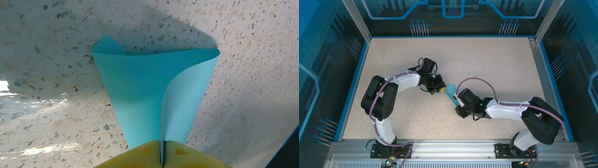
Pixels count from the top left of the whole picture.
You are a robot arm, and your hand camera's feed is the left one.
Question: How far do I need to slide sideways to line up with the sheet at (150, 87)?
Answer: 7 millimetres to the left

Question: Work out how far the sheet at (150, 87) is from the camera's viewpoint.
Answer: 114 millimetres

